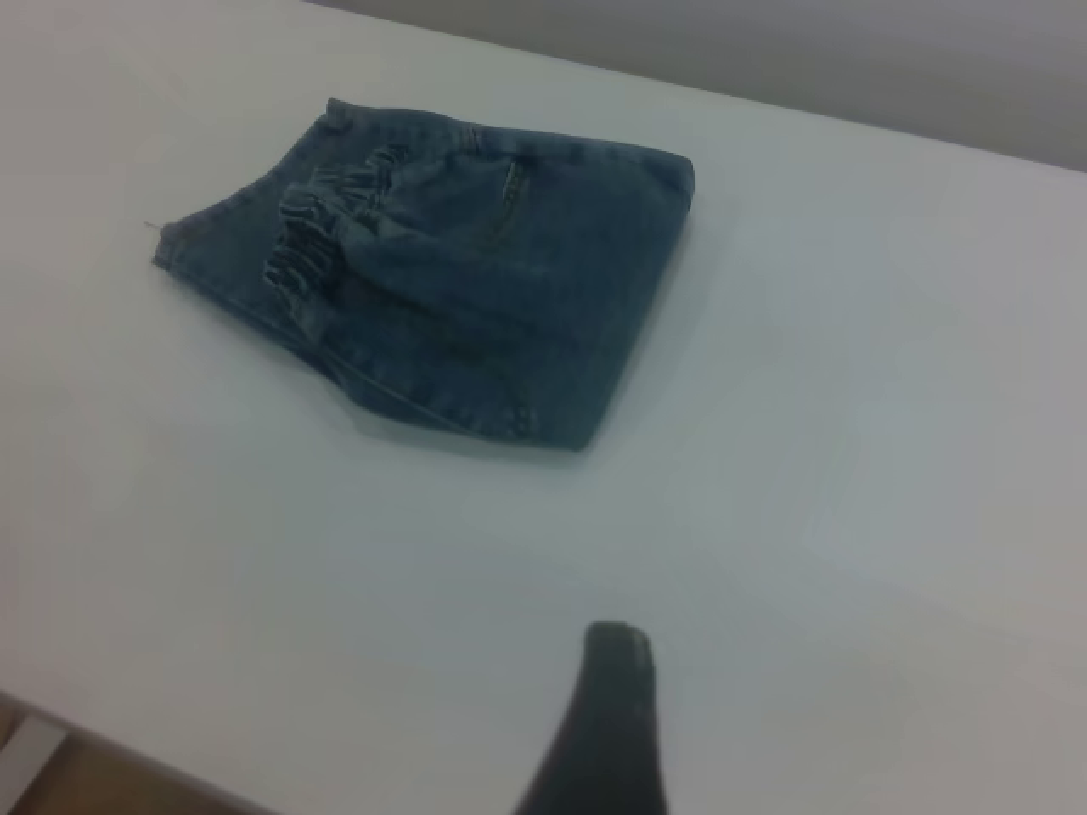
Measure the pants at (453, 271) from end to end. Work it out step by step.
True size ≈ 30.0 cm
Edge pixels: (178, 219), (648, 309)
Apparent size = √((648 - 178)² + (309 - 219)²) = 479 px
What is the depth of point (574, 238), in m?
0.61
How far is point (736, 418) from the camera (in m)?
0.55
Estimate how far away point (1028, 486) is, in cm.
51.7
